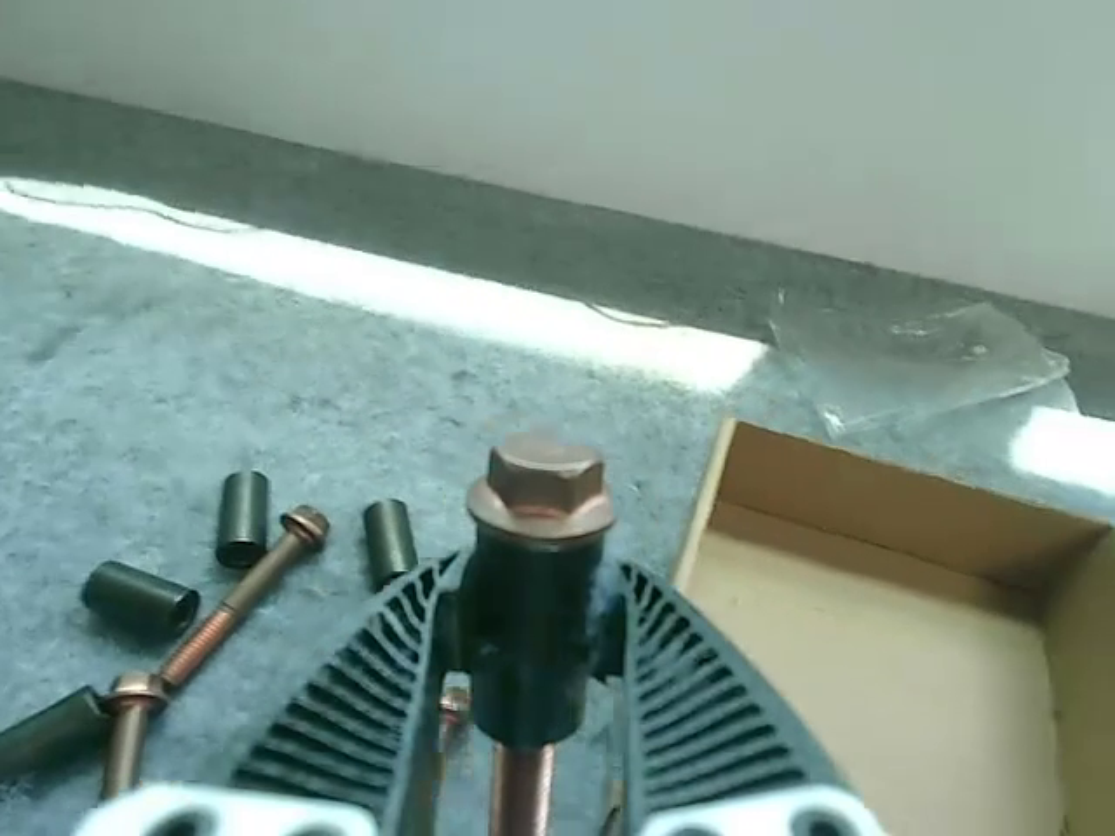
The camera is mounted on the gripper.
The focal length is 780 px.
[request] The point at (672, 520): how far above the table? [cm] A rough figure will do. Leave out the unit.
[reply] 0
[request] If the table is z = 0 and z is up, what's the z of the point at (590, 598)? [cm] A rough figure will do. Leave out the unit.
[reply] 16
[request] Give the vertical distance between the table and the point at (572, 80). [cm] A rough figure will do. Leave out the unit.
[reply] 7
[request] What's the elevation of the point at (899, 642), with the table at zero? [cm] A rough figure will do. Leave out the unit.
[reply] 0
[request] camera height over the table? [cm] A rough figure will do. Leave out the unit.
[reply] 26
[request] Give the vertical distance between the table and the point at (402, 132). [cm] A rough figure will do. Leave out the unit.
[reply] 2
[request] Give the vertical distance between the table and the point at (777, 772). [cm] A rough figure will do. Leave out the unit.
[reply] 18
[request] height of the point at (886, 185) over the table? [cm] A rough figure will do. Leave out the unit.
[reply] 5
